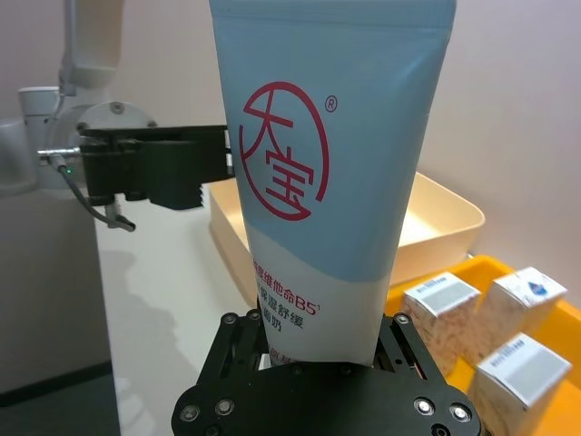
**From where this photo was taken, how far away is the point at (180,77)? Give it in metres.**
0.688 m

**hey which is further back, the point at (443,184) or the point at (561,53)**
The point at (443,184)

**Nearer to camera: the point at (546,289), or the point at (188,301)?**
The point at (546,289)

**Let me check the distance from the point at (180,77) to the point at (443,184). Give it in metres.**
0.523 m

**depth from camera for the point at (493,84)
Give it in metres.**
0.471 m

